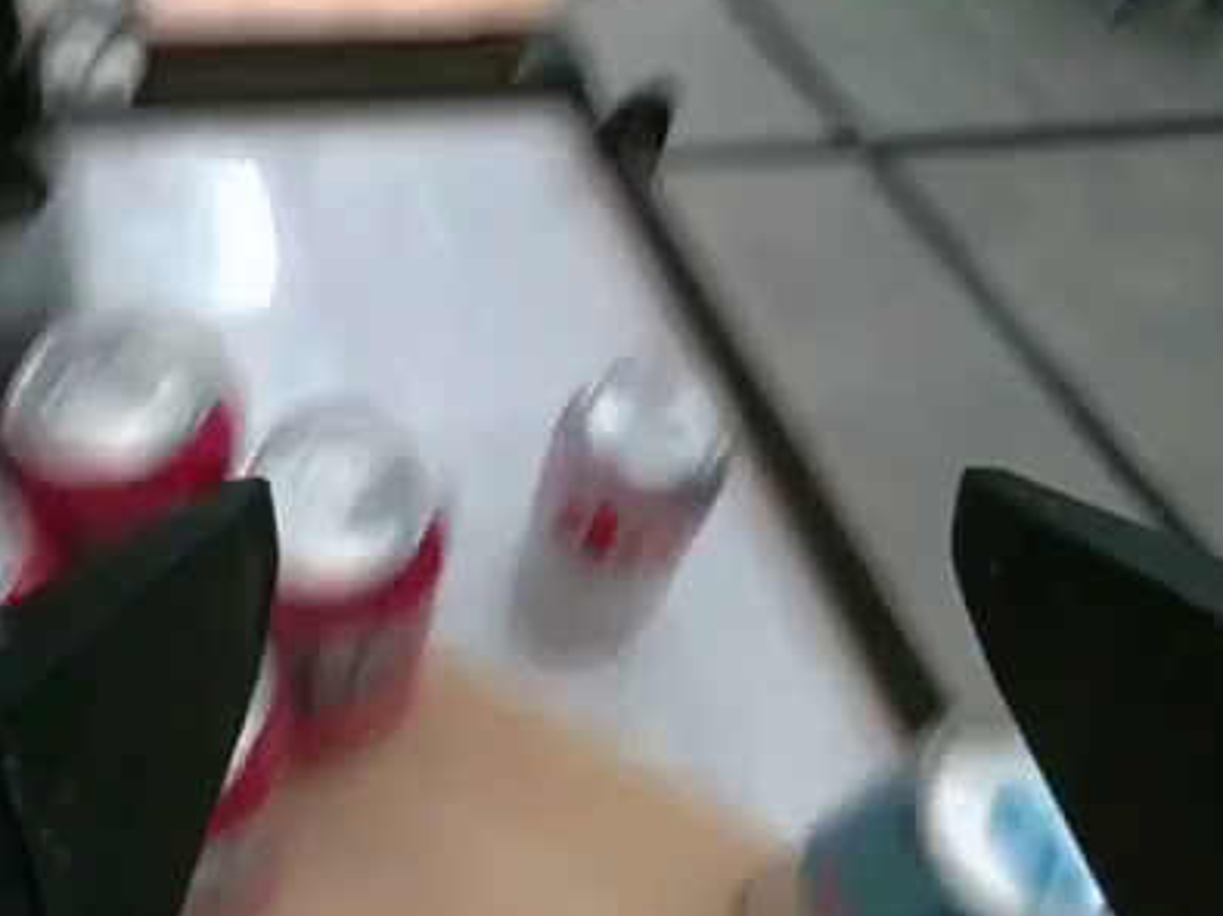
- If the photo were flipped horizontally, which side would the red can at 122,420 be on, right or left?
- right
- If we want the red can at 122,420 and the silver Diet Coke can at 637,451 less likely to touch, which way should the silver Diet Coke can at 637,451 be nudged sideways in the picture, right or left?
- right
